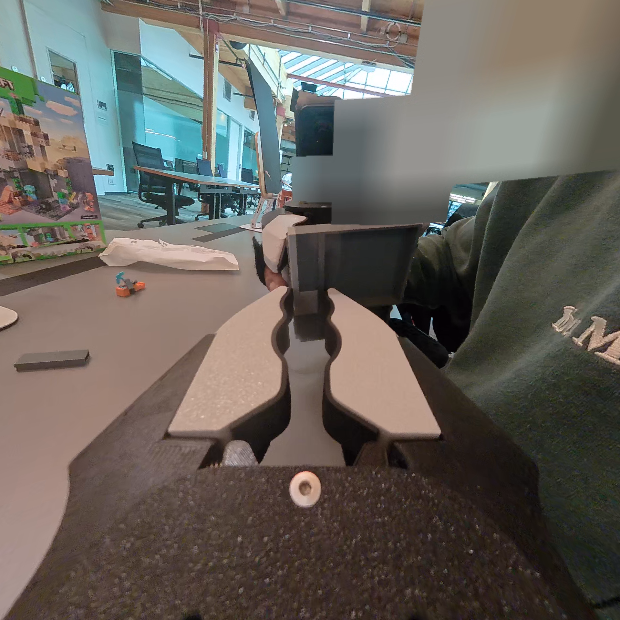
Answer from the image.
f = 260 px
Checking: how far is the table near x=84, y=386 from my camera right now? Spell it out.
two hundred thirty-five millimetres
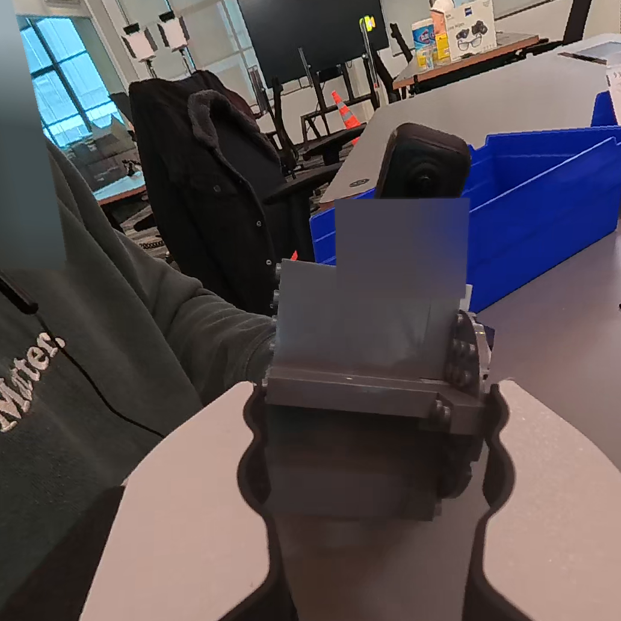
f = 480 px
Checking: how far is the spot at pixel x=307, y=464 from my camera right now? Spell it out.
one hundred forty-five millimetres
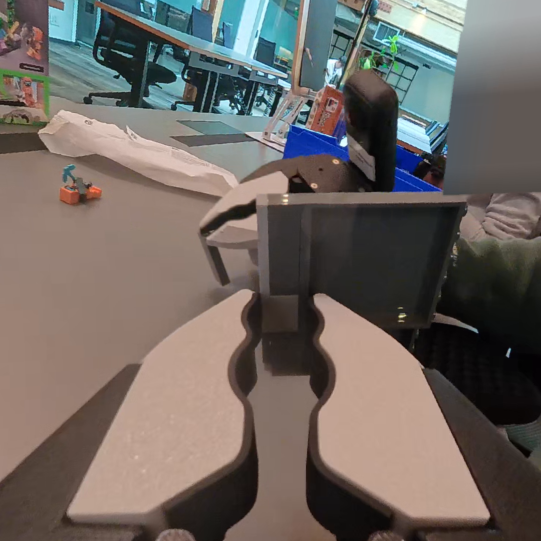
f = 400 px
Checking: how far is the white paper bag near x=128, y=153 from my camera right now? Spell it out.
five hundred twenty-three millimetres
